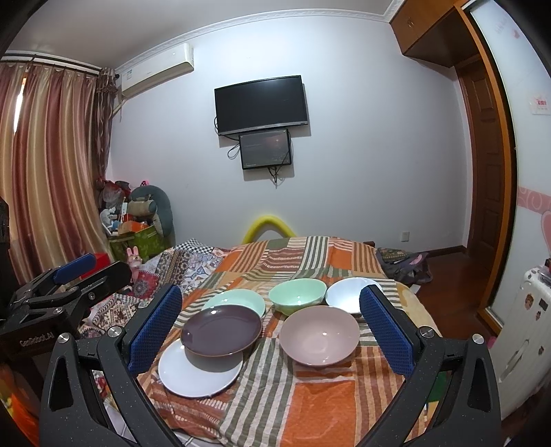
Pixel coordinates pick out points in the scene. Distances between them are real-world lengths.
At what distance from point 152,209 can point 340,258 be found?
5.253ft

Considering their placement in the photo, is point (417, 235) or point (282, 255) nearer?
point (282, 255)

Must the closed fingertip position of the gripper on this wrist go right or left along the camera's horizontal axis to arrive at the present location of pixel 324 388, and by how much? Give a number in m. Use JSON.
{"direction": "right", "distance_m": 0.096}

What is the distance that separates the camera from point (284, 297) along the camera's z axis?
1.781ft

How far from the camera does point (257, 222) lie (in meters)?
1.79

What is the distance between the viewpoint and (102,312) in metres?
0.68

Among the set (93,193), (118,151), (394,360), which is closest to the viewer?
(394,360)

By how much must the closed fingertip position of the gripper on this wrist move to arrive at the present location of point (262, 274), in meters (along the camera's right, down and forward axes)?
(-0.031, 0.140, 0.675)

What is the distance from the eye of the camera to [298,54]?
136.0 centimetres

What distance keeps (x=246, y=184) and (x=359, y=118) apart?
110.1 centimetres

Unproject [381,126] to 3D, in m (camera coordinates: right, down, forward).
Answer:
(0.939, -0.857, 1.462)

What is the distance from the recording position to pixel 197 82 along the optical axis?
4.986 feet

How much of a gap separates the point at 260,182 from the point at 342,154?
0.71m

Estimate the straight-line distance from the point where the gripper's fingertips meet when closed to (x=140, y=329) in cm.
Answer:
8.1

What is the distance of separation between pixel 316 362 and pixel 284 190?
1.49m

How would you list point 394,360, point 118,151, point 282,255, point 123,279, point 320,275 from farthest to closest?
point 118,151
point 282,255
point 320,275
point 123,279
point 394,360

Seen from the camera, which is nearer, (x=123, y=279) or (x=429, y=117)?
(x=123, y=279)

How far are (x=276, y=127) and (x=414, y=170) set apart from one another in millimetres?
1261

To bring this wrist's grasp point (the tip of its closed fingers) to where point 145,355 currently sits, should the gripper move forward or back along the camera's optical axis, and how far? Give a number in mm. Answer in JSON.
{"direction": "back", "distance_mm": 60}

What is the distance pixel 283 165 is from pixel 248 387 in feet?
5.15

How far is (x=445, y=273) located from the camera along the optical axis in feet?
4.63

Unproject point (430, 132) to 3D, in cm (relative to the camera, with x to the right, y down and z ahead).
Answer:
(147.3, -88.1, 139.4)

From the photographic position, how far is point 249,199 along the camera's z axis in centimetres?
176.8

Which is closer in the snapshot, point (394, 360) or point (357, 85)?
point (394, 360)

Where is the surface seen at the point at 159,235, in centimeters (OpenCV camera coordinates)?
(-97.6, 5.7, 171.5)

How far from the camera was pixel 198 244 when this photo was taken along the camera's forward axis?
4.040ft

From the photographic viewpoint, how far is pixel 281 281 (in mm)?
709
